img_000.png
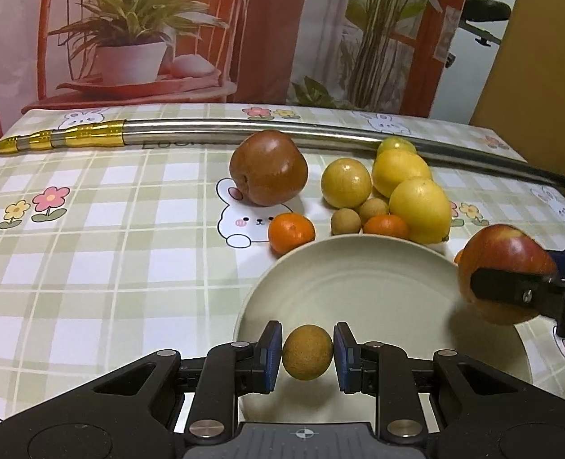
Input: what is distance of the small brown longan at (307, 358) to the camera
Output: 136 millimetres or so.
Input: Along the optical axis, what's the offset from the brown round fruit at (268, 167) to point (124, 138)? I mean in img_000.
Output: By about 76 millimetres.
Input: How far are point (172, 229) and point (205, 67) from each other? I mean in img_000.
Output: It comes to 478 millimetres.
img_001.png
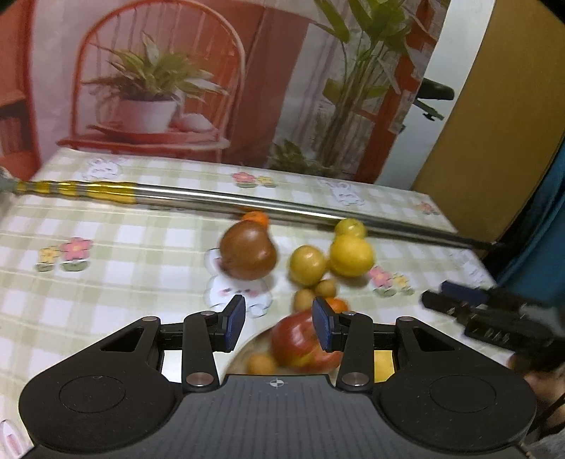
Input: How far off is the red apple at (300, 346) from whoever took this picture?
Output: Approximately 198 millimetres.
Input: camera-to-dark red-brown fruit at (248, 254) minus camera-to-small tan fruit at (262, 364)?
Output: It's 64 millimetres deeper.
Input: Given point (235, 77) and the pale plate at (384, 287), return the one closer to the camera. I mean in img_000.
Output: The pale plate at (384, 287) is nearer.
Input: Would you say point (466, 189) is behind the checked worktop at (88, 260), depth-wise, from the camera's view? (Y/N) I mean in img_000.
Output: Y.
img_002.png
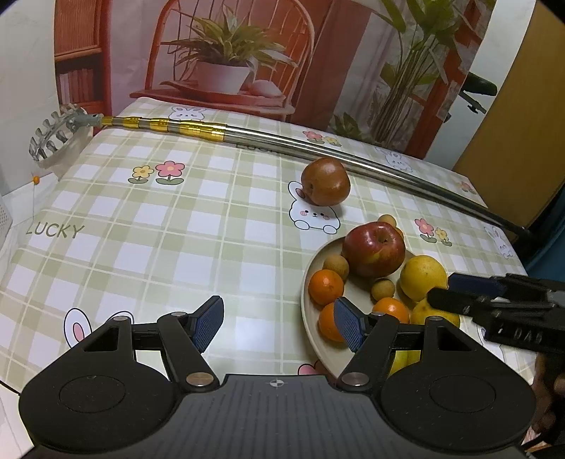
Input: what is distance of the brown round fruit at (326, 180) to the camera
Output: Looks like 329 millimetres.
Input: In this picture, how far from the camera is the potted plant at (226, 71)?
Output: Roughly 579 millimetres from the viewpoint.
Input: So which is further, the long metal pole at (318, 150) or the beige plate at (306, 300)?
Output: The long metal pole is the farther one.
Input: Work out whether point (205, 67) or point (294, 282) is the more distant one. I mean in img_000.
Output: Point (205, 67) lies farther out.
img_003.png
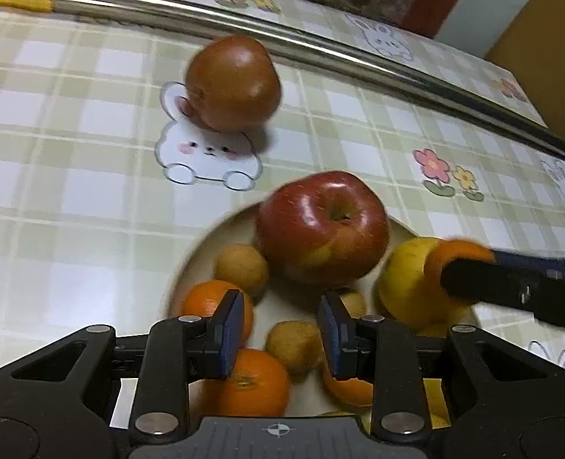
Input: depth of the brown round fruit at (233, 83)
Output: The brown round fruit at (233, 83) sits about 248 millimetres away.
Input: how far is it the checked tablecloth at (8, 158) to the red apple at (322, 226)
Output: 188 millimetres or so.
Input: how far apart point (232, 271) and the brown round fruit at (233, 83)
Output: The distance is about 120 millimetres.
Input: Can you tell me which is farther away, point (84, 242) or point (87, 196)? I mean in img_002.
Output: Probably point (87, 196).
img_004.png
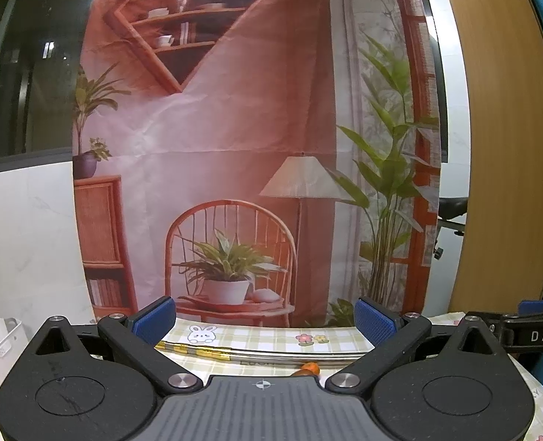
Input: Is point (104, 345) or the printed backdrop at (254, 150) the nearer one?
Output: point (104, 345)
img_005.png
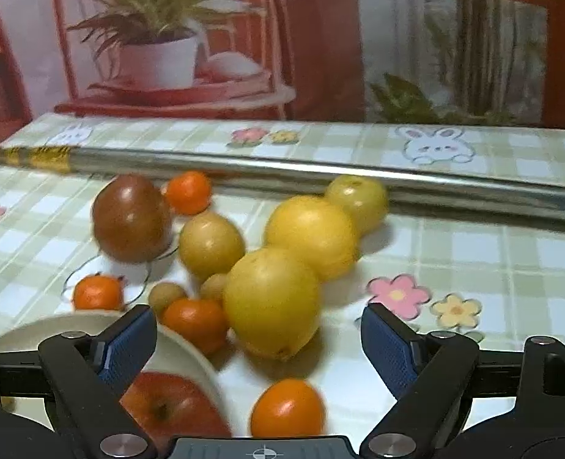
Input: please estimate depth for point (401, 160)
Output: Looks like 421 millimetres.
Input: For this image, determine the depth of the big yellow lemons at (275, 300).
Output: Approximately 234 millimetres.
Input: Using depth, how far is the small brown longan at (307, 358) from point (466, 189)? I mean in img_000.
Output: Straight line: 357 millimetres.
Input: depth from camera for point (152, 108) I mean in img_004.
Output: Maybe 734 millimetres.
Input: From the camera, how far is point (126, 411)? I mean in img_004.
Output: Close to 42 millimetres.
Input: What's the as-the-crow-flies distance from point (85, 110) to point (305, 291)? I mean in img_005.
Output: Around 721 millimetres.
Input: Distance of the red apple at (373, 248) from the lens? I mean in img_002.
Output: That's 254 millimetres.
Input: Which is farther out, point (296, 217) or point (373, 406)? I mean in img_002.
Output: I'd go with point (296, 217).
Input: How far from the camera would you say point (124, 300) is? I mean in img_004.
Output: That's 832 millimetres.
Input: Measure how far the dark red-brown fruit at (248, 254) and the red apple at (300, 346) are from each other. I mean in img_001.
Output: About 112 millimetres apart.
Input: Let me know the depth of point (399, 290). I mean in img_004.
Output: 875 millimetres, roughly.
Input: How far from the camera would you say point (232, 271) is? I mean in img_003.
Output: Point (232, 271) sits about 204 millimetres away.
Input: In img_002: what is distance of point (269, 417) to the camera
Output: I'd say 48 millimetres.
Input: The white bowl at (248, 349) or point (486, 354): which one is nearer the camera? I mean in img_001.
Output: Closer: the white bowl at (248, 349)
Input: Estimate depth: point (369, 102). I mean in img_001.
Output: The camera is 634 millimetres from point (369, 102).
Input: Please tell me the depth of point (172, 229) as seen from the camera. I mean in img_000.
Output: Roughly 266 millimetres from the viewpoint.
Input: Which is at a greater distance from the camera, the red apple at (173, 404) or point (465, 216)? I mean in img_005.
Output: Point (465, 216) sits farther back.
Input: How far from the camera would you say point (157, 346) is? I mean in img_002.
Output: Roughly 88 millimetres from the viewpoint.
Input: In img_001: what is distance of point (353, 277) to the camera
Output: Point (353, 277) sits about 335 millimetres away.
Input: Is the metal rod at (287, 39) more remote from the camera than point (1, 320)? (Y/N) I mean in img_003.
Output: Y.
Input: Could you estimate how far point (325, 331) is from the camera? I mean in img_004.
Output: Point (325, 331) sits about 676 millimetres away.
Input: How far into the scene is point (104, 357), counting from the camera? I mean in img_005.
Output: It's about 100 millimetres away.
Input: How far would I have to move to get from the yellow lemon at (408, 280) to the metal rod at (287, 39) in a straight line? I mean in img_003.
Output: Looks like 244 millimetres.
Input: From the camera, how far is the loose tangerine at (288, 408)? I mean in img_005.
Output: Around 196 millimetres.
